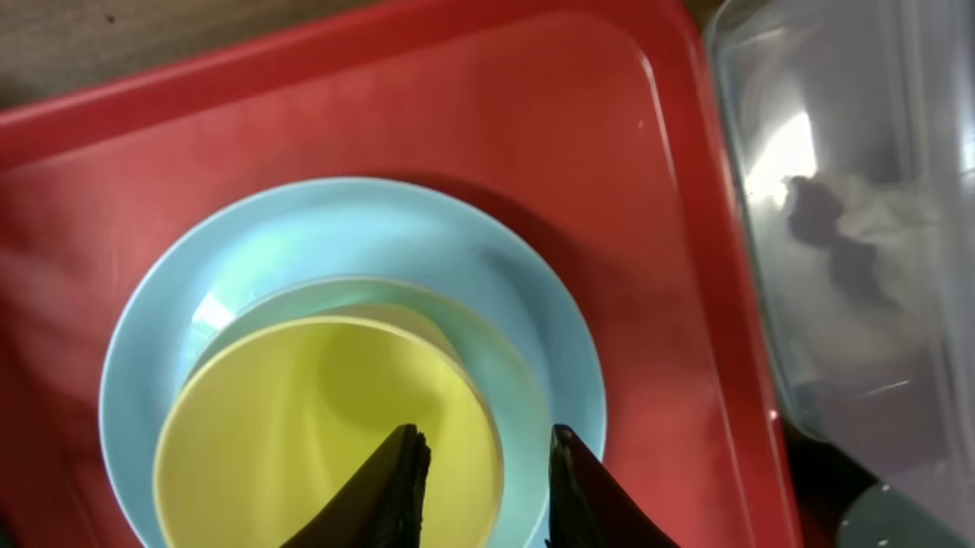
Input: how far is the hand from the light blue plate at pixel 168,289 at the finger tips
A: 96 millimetres
B: 153 millimetres
Output: B
